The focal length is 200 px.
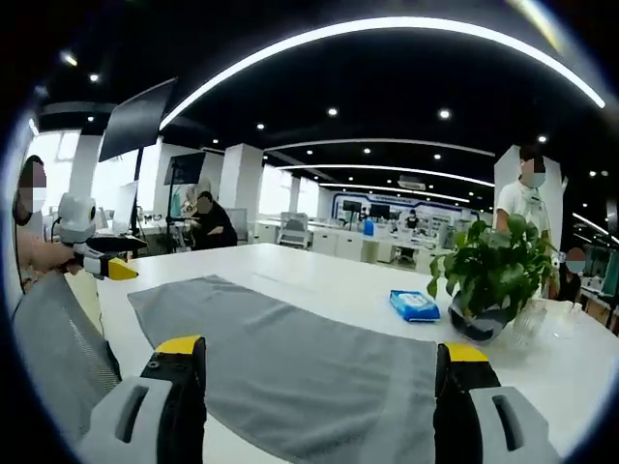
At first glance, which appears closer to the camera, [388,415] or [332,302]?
[388,415]

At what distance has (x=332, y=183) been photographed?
5848 millimetres

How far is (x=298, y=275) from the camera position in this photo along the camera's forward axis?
0.809m

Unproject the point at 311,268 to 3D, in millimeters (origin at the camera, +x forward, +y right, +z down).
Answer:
(942, -31, 103)

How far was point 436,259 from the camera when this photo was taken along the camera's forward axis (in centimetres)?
58.3

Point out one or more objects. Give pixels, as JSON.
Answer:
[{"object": "potted plant", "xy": [498, 280]}]

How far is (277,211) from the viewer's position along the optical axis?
5529 mm

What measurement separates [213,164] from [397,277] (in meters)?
4.894

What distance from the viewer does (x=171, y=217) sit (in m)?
1.625

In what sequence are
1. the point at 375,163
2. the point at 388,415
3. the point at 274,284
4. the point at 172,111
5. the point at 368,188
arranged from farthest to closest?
the point at 368,188 > the point at 375,163 > the point at 172,111 > the point at 274,284 > the point at 388,415

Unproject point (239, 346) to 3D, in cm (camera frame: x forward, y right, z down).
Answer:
(31.0, -14.0, 17.8)

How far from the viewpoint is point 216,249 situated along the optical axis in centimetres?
106.5

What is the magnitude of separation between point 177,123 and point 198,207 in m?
2.440

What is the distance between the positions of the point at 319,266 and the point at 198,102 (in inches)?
133.53

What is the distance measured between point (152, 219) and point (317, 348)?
2.985 m

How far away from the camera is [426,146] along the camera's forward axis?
360.5cm

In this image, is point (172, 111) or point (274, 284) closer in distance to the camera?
point (274, 284)

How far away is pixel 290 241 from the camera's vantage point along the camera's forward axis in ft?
10.523
